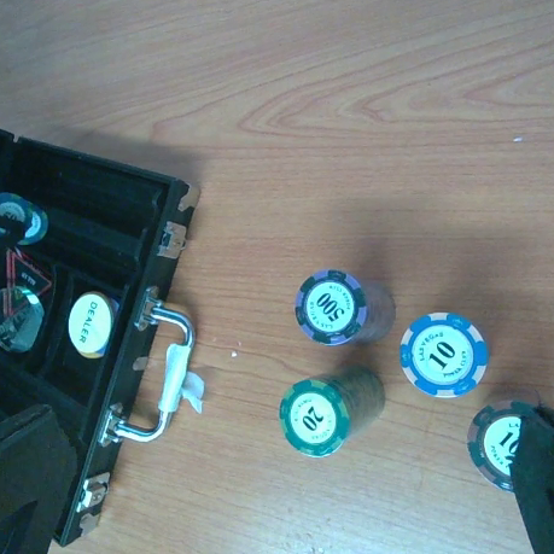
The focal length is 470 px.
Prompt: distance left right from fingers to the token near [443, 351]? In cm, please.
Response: right by 7.2 cm

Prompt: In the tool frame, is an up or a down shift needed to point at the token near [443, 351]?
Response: down

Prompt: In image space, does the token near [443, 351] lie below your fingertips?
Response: no

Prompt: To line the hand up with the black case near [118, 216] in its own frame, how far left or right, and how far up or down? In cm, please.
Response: left by 14.8 cm and down by 6.7 cm

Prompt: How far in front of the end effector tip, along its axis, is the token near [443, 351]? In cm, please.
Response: 11.3 cm

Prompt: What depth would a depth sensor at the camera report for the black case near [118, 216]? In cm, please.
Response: 40.2 cm

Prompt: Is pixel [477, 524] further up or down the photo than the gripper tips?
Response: down

